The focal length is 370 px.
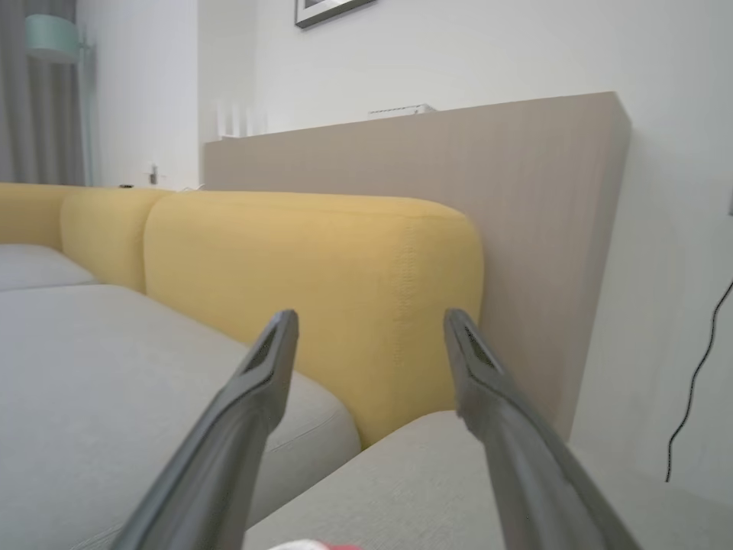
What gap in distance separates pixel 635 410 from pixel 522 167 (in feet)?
2.11

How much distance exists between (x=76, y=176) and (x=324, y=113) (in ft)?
7.60

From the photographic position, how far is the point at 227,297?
36.59 inches

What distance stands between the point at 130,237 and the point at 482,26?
1.31 meters

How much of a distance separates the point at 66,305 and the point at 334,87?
1116 mm

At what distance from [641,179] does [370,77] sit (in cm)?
89.9

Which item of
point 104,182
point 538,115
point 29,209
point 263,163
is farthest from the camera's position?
point 104,182

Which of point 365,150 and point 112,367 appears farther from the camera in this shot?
point 365,150

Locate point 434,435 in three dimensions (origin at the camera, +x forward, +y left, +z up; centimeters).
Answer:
(49.9, -9.3, -22.0)

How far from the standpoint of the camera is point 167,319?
0.88m

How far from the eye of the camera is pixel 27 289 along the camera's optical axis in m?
1.02

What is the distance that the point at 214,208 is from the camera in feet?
3.26

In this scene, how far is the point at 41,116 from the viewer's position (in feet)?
8.23

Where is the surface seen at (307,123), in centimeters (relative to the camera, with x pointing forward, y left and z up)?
(152.4, 23.7, 60.8)

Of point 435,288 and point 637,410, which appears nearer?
point 435,288

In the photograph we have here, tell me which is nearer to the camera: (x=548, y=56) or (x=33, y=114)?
(x=548, y=56)

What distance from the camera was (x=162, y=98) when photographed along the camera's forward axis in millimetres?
1747

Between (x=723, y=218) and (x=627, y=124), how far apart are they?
0.910ft

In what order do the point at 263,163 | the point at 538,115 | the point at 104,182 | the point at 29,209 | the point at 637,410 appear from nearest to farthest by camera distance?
the point at 538,115 → the point at 637,410 → the point at 263,163 → the point at 29,209 → the point at 104,182

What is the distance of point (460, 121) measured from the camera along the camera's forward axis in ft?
2.77

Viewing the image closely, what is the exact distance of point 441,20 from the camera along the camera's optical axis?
3.696 ft

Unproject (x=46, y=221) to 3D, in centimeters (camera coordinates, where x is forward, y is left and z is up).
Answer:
(195.1, 169.8, 28.4)

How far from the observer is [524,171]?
2.476 ft
